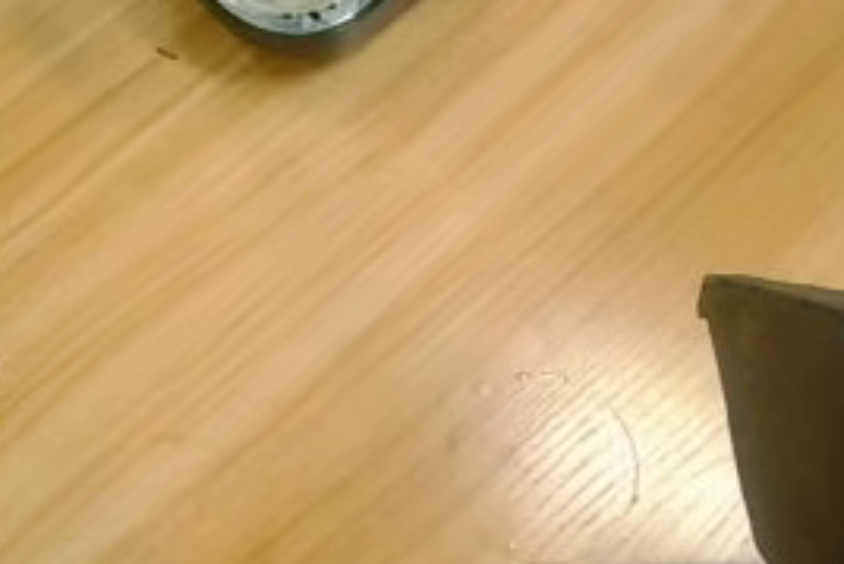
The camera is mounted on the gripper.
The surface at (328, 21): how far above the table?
23 millimetres
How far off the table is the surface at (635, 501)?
0 millimetres
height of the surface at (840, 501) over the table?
191 millimetres
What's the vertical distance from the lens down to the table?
277 millimetres
